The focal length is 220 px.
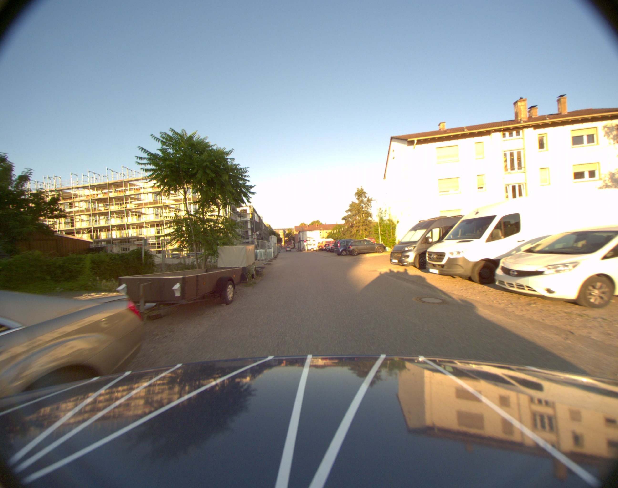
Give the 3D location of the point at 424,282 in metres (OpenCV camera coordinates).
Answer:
(4.34, 1.38, 8.22)

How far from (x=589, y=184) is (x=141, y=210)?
5089 centimetres

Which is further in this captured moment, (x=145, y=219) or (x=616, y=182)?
(x=145, y=219)

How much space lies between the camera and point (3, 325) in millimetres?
1474

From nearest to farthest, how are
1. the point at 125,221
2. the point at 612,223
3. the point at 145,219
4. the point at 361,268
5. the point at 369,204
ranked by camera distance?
the point at 612,223 < the point at 361,268 < the point at 125,221 < the point at 145,219 < the point at 369,204

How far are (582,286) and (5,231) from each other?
15.4m

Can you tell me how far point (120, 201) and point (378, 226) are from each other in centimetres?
3859

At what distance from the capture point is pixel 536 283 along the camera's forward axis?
4.51m

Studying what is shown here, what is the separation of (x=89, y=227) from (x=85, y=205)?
6520mm

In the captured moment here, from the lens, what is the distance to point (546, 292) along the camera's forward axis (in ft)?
14.0

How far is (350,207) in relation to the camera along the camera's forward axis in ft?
261

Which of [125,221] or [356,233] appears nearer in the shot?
[125,221]

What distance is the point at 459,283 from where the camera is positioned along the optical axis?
7542mm

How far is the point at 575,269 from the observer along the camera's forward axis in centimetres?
418

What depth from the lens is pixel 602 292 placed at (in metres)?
3.98

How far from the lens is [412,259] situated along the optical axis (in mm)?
10313

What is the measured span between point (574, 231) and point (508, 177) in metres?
15.0

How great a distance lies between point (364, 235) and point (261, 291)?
219 ft

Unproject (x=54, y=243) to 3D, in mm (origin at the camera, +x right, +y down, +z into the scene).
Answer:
(-10547, -136, 8931)

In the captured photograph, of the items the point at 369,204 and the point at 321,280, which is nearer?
the point at 321,280

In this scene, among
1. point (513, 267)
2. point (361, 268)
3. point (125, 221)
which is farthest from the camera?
point (125, 221)

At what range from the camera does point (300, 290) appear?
25.9 feet

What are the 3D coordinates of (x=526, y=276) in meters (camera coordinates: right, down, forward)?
(4.63, 0.64, 4.66)
